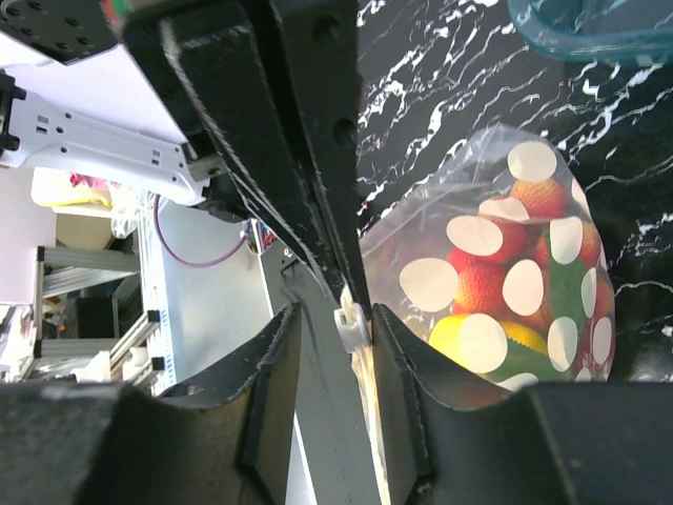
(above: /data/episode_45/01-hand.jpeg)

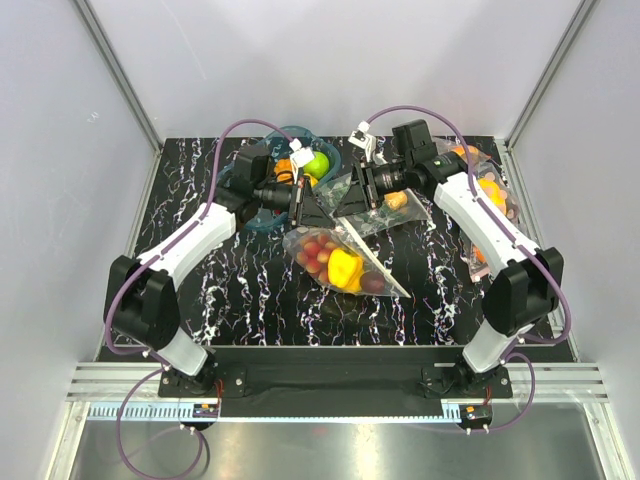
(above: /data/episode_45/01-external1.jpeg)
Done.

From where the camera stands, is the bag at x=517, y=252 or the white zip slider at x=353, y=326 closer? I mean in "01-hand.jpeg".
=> The white zip slider
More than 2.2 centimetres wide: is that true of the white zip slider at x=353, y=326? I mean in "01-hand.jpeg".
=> No
